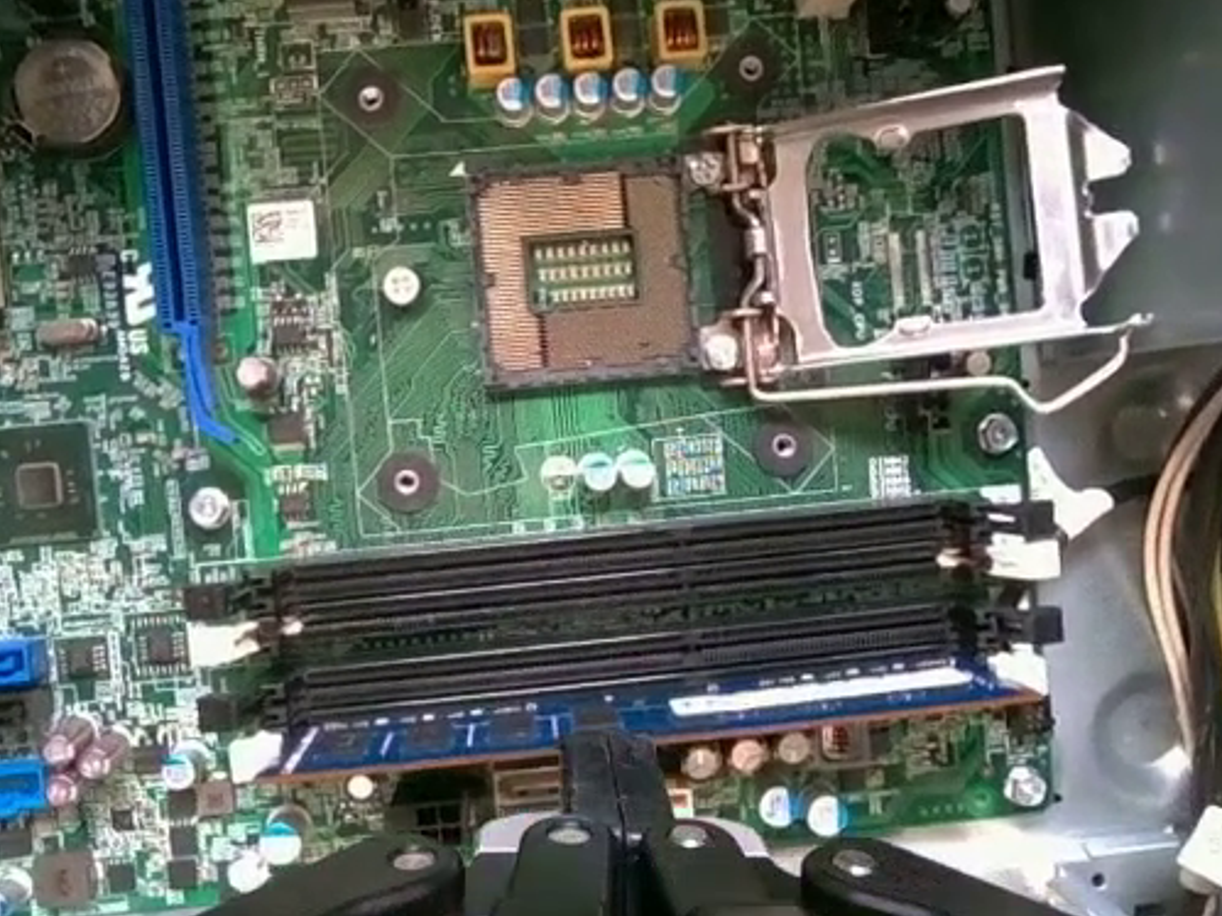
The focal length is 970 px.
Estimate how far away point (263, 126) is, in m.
0.187
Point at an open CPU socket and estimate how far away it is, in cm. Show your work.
Location: (579, 275)
Endpoints: (577, 169), (590, 377)
Span in the image = sqrt((590 - 577)**2 + (377 - 169)**2) = 208 px
Actual span ~ 4.0 cm
Distance from the camera = focal length * actual span / span in the image = 970 * 4.0 / 208 = 18.7 cm
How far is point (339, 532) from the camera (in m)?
0.190
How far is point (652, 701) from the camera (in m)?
0.181
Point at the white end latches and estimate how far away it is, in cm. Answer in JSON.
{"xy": [1019, 664], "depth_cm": 17.9}
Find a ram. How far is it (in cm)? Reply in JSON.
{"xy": [488, 735], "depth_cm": 17.2}
